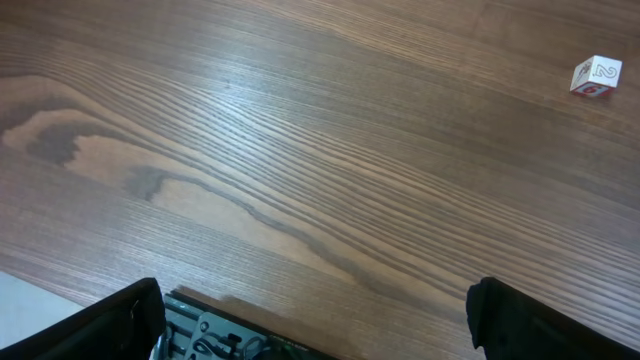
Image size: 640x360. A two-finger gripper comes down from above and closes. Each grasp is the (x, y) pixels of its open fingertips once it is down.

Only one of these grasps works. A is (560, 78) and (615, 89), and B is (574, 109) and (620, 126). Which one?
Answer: A

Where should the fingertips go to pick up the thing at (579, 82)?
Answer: [[553, 71], [624, 90]]

